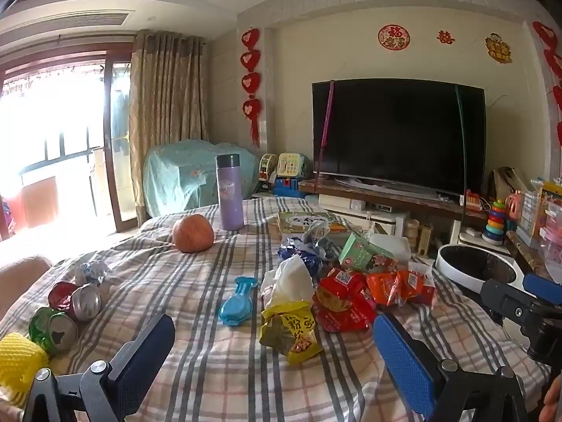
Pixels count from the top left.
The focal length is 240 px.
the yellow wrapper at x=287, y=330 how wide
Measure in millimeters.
Roughly 61 mm
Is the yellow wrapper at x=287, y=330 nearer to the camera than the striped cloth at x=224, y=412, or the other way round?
The striped cloth
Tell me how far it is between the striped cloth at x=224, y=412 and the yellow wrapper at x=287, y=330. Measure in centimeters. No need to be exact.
Roughly 11 cm
